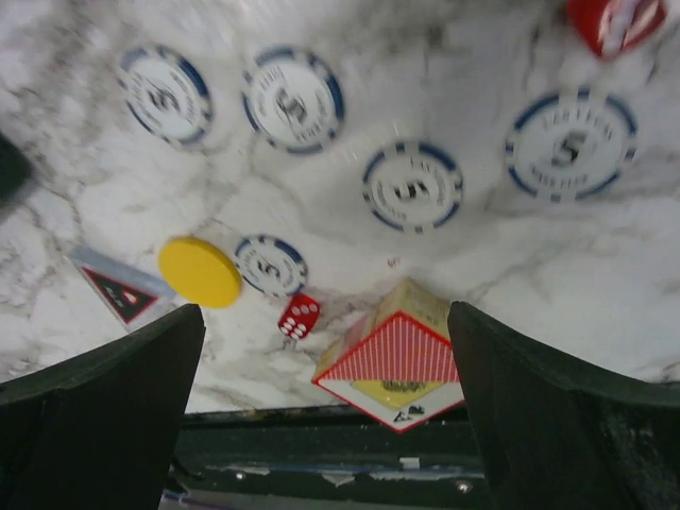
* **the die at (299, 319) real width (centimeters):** 2
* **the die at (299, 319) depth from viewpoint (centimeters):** 22
